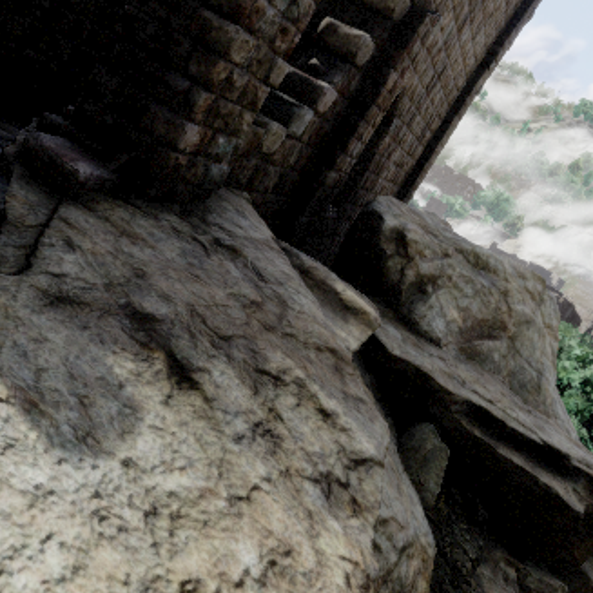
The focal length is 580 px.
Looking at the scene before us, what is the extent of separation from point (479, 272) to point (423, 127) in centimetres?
612

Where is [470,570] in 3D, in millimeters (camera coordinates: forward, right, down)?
(8428, 2107, 3373)

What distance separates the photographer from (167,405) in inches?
131

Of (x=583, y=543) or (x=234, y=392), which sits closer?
(x=234, y=392)

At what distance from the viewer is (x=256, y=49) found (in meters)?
5.49

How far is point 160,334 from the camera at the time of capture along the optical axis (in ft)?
12.4

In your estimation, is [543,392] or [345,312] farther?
[543,392]

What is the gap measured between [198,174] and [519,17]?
15.6 m

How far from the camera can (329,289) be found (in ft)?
24.5

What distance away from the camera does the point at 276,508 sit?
3.18 m

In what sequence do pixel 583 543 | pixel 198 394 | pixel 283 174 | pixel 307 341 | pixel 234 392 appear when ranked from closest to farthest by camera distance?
1. pixel 198 394
2. pixel 234 392
3. pixel 307 341
4. pixel 283 174
5. pixel 583 543

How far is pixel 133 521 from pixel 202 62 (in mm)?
4069

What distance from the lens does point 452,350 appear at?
10.9m

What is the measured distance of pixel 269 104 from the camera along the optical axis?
8.22m

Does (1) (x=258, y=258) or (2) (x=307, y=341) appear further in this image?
(1) (x=258, y=258)

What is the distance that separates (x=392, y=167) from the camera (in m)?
16.5

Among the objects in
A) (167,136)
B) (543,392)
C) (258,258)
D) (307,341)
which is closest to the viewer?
(307,341)

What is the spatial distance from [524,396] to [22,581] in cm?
1259

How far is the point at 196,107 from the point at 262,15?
1.08 metres

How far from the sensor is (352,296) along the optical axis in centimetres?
754

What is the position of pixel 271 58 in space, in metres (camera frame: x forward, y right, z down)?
(5.85, -0.27, -2.51)

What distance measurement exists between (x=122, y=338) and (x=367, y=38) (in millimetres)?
7046

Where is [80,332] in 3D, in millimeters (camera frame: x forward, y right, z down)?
(3310, -1269, 204)
